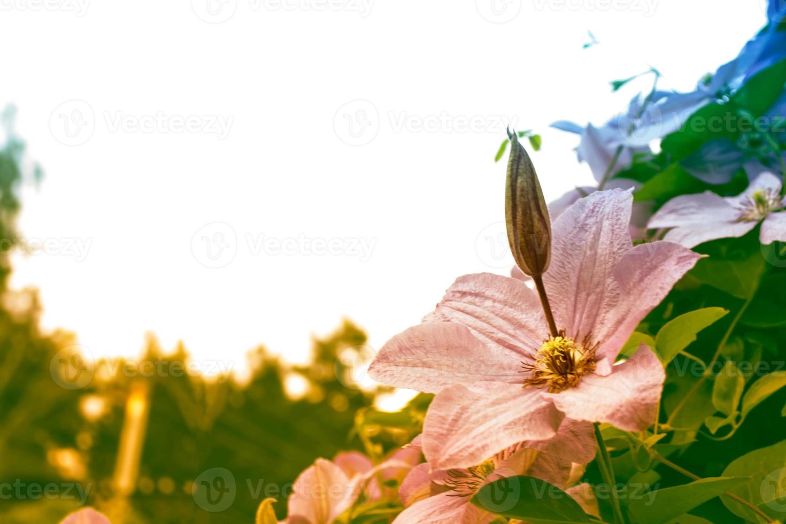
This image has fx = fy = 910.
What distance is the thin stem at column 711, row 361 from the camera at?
41.7 centimeters
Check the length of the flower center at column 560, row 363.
2.8 centimeters
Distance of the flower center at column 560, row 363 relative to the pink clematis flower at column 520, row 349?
2.1 centimeters
